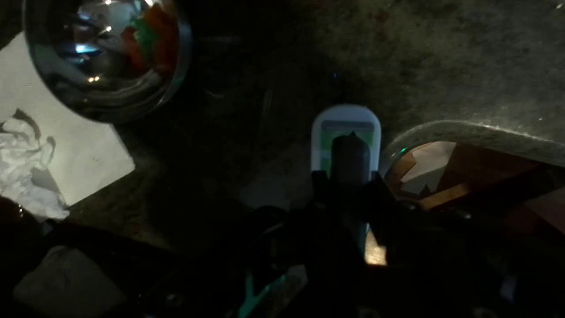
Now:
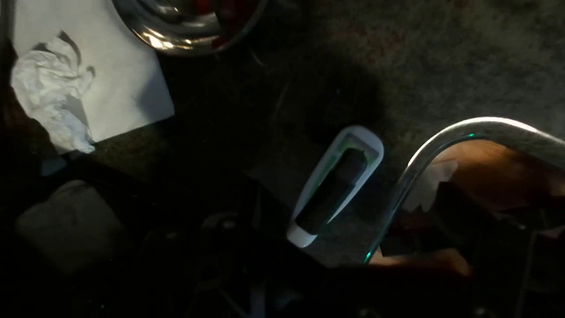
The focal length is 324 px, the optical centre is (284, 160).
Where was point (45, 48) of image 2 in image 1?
[2, 130]
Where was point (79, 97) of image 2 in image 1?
[45, 168]
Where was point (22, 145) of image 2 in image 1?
[5, 220]
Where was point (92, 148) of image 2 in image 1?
[66, 213]
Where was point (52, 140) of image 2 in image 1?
[29, 213]
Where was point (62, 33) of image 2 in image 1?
[17, 112]
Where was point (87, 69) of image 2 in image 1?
[47, 139]
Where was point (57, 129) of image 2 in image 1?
[28, 203]
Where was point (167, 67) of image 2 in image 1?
[119, 125]
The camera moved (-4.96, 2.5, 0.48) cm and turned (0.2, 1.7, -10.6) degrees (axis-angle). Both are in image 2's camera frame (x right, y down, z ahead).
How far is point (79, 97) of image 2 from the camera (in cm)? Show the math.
Match in image 1: (45, 168)
Lens distortion: small
Without the rotation = (45, 168) rotated by (-0.2, -1.7, 10.6) degrees = (32, 123)
Shift in x = 32 − 79 = -47 px
Pixels from centre = 32 − 284 = -252 px
Depth = (focal length × move right − pixels from centre × move ahead) ÷ shift = (324 × (-4.96) − (-252) × 0.48) ÷ (-47) = (-1607.04 − (-120.96)) ÷ (-47) = -1486.08 ÷ (-47) = 31.6 cm
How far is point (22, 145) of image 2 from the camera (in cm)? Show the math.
Match in image 1: (5, 220)
Lens distortion: small
Without the rotation = (5, 220) rotated by (-0.2, -1.7, 10.6) degrees = (-19, 168)
Shift in x = -19 − 22 = -41 px
Pixels from centre = -19 − 284 = -303 px
Depth = (focal length × move right − pixels from centre × move ahead) ÷ shift = (324 × (-4.96) − (-303) × 0.48) ÷ (-41) = (-1607.04 − (-145.44)) ÷ (-41) = -1461.6 ÷ (-41) = 35.6 cm
